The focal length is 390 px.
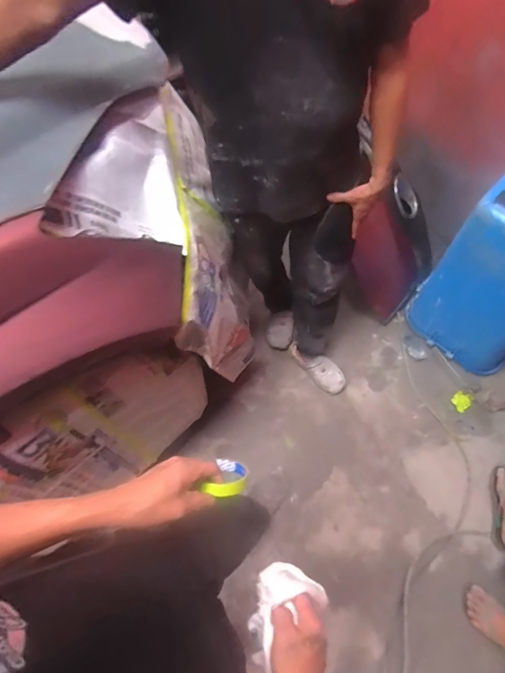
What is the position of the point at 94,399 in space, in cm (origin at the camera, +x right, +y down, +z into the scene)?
(-32.0, 13.6, 81.6)

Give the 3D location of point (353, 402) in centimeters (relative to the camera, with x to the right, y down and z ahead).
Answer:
(38.5, 25.7, 141.7)

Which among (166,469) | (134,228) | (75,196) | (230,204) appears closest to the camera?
(166,469)

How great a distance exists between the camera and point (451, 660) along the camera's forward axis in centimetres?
99.8

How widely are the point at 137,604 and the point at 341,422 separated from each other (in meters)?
0.994

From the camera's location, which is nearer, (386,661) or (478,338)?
(386,661)

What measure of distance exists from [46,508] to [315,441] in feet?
3.495

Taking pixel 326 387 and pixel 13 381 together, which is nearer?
pixel 13 381

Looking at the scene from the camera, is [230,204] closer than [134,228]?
No

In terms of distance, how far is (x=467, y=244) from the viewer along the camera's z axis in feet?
3.931

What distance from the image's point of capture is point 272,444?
1.363m

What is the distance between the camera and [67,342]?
2.063 feet

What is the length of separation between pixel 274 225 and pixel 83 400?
2.041 ft

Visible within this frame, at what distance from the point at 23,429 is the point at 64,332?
0.253 m

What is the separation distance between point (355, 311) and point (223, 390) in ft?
2.069

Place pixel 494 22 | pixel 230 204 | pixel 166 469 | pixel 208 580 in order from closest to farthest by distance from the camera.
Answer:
pixel 166 469 → pixel 208 580 → pixel 230 204 → pixel 494 22

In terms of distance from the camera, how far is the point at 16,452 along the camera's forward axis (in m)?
0.747

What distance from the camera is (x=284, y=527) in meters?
1.221

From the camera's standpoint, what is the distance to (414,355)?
1.499 metres

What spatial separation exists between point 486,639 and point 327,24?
150.9 cm

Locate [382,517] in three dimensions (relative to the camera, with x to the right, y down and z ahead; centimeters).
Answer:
(42.6, 59.3, 119.2)

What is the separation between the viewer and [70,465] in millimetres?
889

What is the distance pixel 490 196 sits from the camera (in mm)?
1074
